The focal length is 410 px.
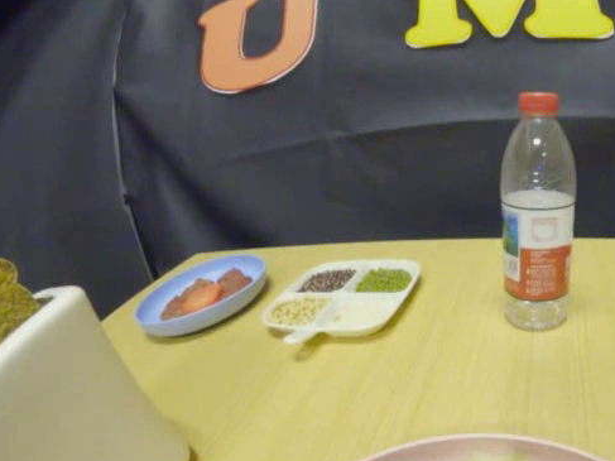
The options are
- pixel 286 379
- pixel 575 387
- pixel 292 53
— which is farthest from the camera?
pixel 292 53

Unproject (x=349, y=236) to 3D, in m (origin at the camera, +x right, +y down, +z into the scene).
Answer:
(0.081, 0.015, 0.781)

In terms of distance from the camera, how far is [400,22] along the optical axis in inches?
25.34

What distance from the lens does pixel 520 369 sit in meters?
0.266

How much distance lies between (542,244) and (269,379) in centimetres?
27.7

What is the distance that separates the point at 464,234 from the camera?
0.680m

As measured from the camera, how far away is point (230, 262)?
0.650 m

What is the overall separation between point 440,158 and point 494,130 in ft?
0.350

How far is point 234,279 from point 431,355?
34.6 centimetres

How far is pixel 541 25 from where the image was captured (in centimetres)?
53.0

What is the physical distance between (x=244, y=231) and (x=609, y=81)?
0.759m

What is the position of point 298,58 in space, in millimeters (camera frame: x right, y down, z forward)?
(-63, -383, 743)

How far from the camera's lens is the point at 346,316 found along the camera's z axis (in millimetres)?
403

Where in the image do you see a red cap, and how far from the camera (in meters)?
[538, 105], 0.265 meters

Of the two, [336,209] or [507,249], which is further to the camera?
[336,209]

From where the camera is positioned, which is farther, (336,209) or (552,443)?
(336,209)

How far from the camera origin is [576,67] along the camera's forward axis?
51.9 centimetres

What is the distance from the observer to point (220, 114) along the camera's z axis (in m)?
0.833

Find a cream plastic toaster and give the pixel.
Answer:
(54, 442)

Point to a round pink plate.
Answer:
[447,457]
